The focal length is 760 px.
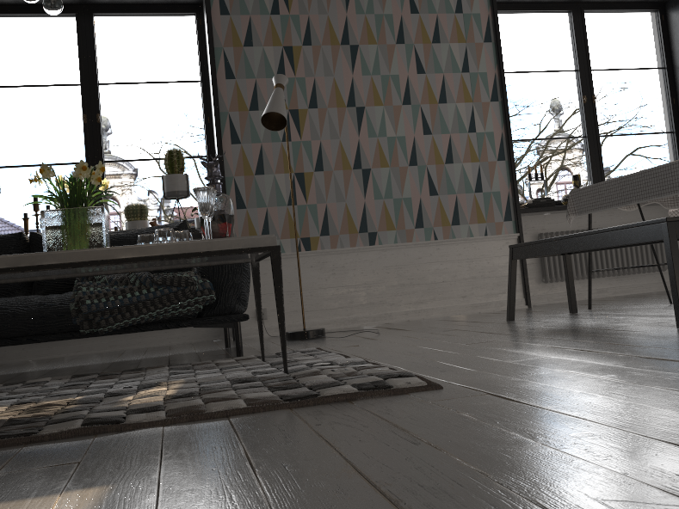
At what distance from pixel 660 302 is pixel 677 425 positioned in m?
3.98

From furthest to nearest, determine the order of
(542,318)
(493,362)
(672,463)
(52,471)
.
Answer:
(542,318)
(493,362)
(52,471)
(672,463)

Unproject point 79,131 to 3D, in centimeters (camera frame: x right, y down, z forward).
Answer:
(-1198, -571, 3524)

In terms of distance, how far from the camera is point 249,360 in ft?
11.2

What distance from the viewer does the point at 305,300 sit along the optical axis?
18.6ft

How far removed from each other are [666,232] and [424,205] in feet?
9.54

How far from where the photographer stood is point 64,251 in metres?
2.54

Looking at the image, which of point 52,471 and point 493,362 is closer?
point 52,471

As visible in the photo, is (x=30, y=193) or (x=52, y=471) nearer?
(x=52, y=471)

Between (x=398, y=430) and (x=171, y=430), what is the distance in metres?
0.60

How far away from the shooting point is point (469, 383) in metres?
2.10

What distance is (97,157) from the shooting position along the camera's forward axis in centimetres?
562

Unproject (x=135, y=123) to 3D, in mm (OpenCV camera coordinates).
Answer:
(-9570, -6170, 35794)

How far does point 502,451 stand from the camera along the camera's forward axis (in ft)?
4.15

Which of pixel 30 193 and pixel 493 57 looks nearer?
pixel 493 57

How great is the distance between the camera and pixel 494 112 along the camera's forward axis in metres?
6.10

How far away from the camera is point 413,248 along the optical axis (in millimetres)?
5874

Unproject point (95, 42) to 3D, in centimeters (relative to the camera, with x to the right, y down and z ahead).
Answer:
(-182, -158, 568)

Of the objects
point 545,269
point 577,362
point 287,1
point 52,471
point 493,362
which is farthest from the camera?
point 545,269

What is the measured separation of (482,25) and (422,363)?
165 inches

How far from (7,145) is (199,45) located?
3208cm

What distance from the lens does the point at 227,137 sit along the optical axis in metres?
5.63

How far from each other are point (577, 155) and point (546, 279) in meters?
36.5
